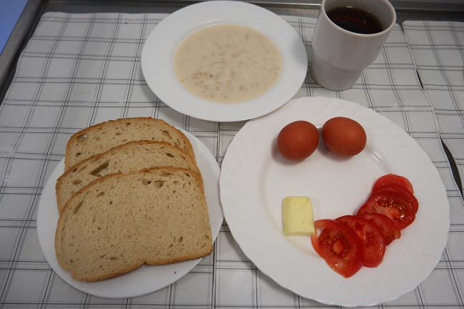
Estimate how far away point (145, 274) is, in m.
0.33
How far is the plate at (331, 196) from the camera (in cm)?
35.1
